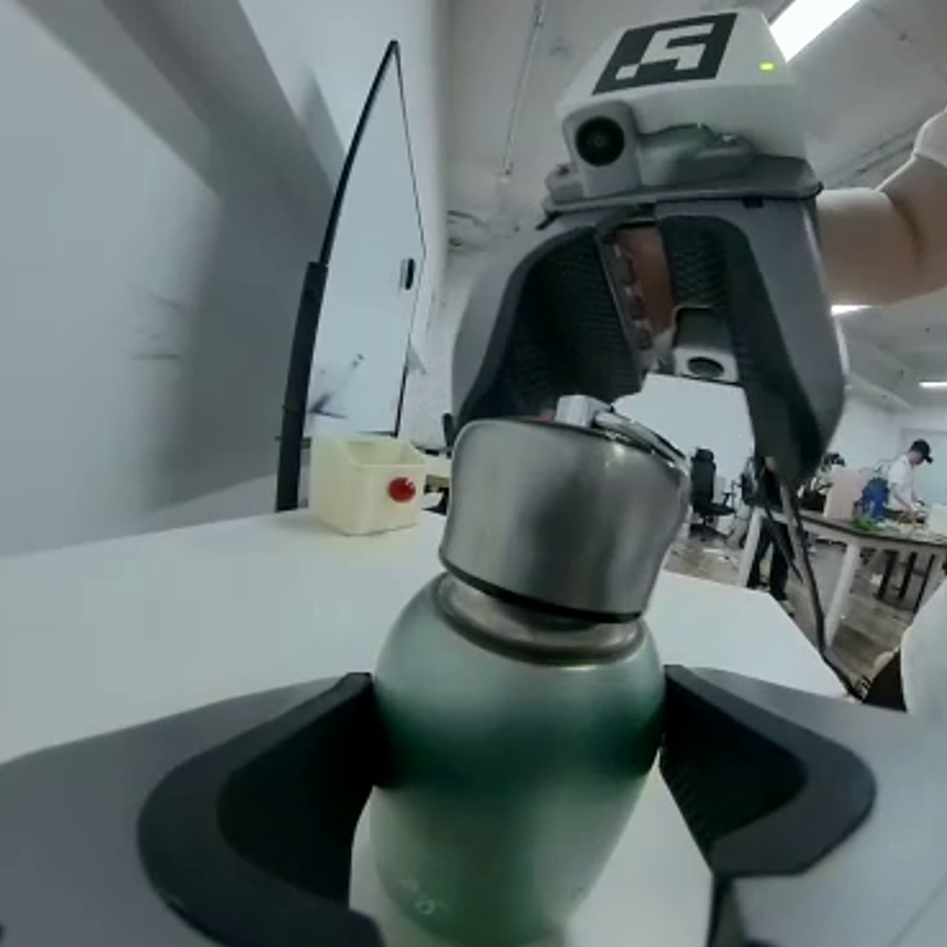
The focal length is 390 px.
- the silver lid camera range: 7.5 centimeters
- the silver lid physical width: 4.9 centimeters
